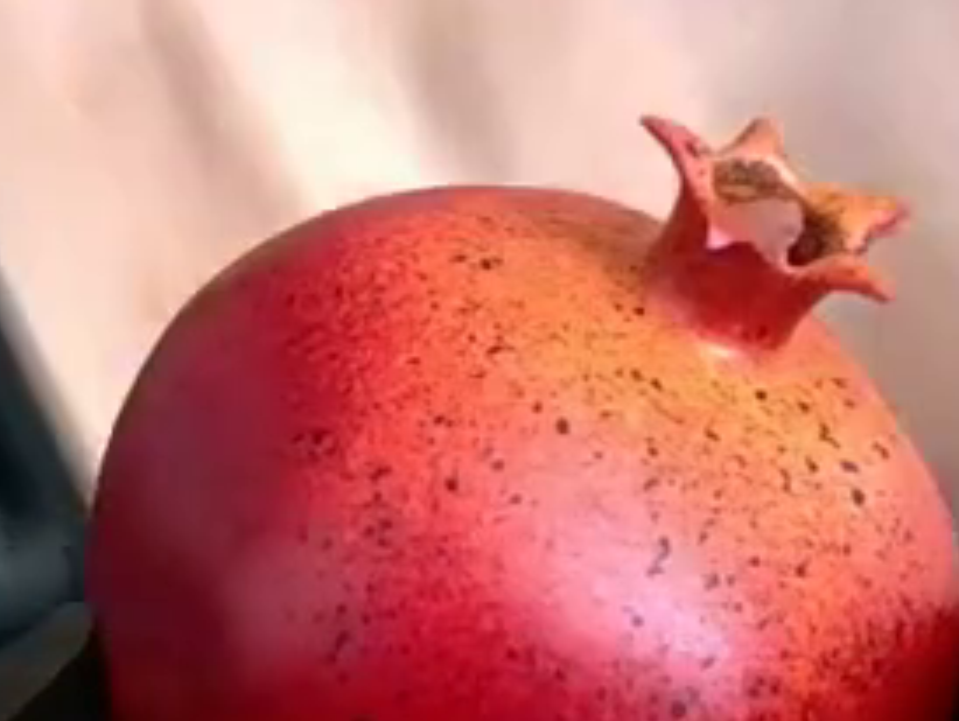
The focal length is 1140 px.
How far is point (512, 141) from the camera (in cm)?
25.8
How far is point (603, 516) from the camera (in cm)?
7.9
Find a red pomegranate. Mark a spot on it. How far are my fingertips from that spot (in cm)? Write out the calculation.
Where the fingertips would meet: at (521, 645), depth ≈ 10.9 cm
Red pomegranate: at (530, 624), depth ≈ 7.8 cm
Ahead = object depth - fingertip depth = 7.8 - 10.9 = -3.1 cm
Right of the fingertips ≈ -0.2 cm
Down from the fingertips ≈ -0.7 cm
Total distance = √(ahead² + right² + down²) = √((-3.1)² + (-0.2)² + (-0.7)²) = 3.2 cm
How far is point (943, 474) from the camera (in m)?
0.230
